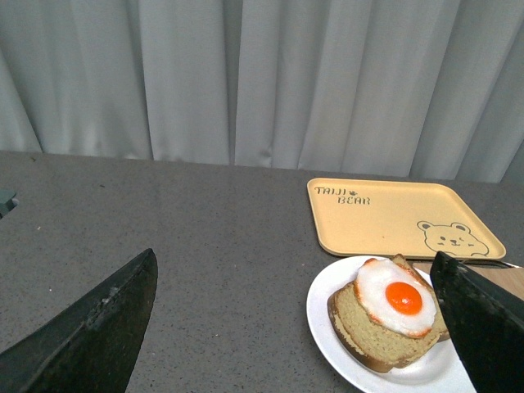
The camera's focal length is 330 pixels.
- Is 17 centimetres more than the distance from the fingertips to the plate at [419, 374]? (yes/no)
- no
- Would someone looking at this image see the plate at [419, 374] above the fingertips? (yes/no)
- no
